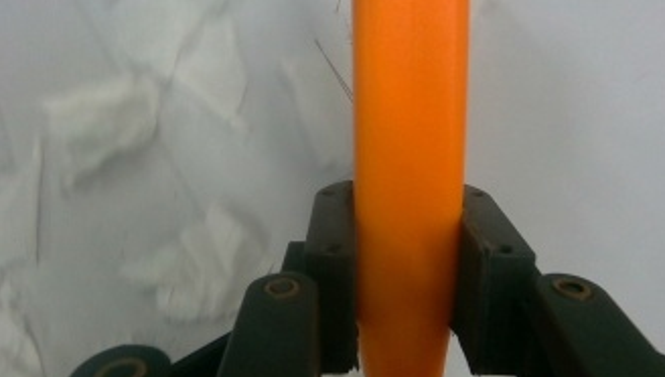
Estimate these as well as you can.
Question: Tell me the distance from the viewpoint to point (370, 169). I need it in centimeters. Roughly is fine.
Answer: 9 cm.

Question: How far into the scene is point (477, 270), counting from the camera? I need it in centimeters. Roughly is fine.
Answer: 8 cm.

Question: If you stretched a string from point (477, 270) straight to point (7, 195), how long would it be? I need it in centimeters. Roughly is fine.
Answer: 20 cm.

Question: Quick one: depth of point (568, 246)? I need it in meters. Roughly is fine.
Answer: 0.18 m.

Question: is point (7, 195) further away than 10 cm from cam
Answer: Yes.

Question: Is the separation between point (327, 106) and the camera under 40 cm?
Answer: Yes.

